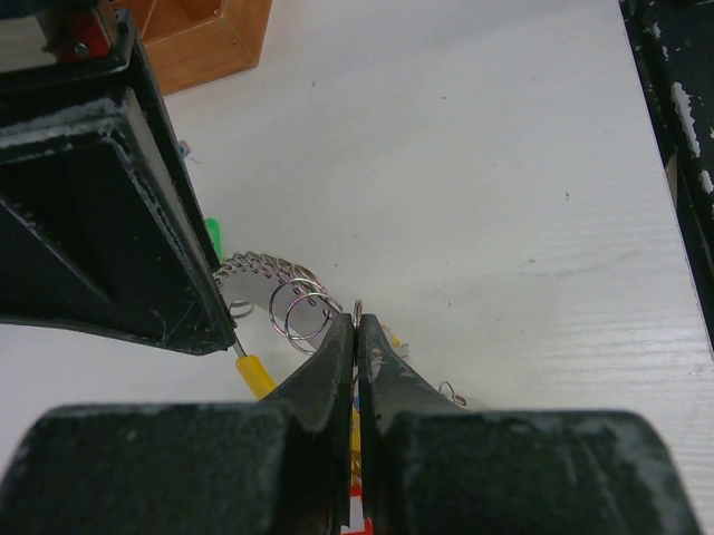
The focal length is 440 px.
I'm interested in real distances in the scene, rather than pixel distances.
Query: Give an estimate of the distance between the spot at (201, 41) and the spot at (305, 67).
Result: 8.7 cm
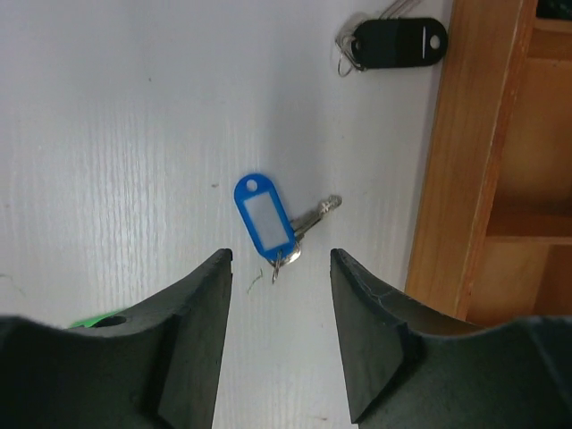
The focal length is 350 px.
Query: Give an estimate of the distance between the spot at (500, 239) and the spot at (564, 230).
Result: 4.7 cm
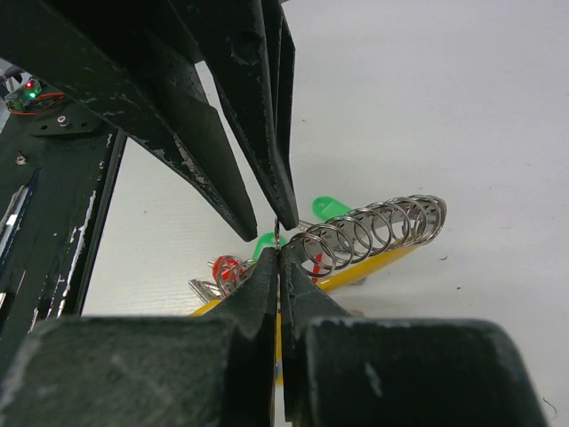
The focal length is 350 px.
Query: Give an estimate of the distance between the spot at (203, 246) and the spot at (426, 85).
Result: 27.7 cm
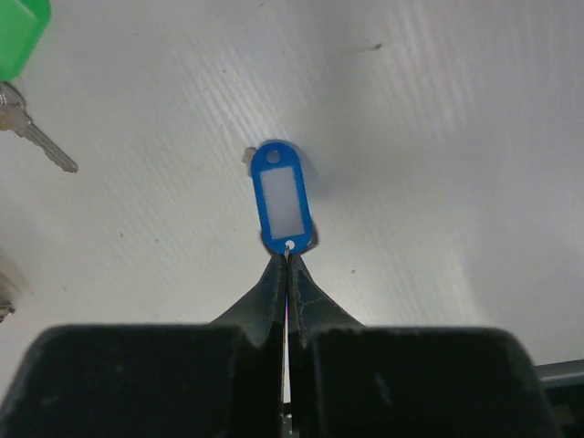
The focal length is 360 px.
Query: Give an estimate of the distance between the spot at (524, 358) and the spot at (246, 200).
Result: 15.0 cm
